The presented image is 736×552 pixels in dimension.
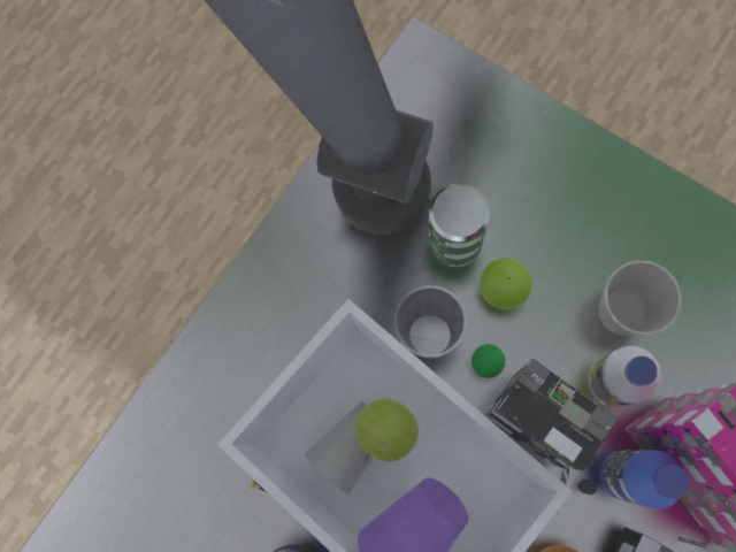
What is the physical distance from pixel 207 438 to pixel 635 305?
533 mm

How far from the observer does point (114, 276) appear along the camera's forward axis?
1.68 meters

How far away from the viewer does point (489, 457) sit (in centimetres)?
86.6

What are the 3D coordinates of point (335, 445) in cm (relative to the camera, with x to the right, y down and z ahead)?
(-3.5, 18.4, 82.2)

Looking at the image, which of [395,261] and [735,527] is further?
[395,261]

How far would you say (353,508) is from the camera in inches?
34.05

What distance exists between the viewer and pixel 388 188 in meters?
0.80

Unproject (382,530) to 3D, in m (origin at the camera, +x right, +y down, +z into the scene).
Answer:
(0.014, 0.253, 0.749)

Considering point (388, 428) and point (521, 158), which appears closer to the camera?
point (388, 428)

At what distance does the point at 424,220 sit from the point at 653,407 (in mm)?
351

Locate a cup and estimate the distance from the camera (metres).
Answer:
(430, 321), 0.906 metres

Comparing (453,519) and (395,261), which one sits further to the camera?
(395,261)

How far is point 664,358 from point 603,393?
108mm

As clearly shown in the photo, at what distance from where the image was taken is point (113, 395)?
1.62 m

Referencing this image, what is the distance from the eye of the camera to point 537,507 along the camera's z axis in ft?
2.55

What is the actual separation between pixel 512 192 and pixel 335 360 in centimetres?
30.3

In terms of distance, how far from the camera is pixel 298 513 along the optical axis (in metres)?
0.76

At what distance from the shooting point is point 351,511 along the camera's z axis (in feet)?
2.84
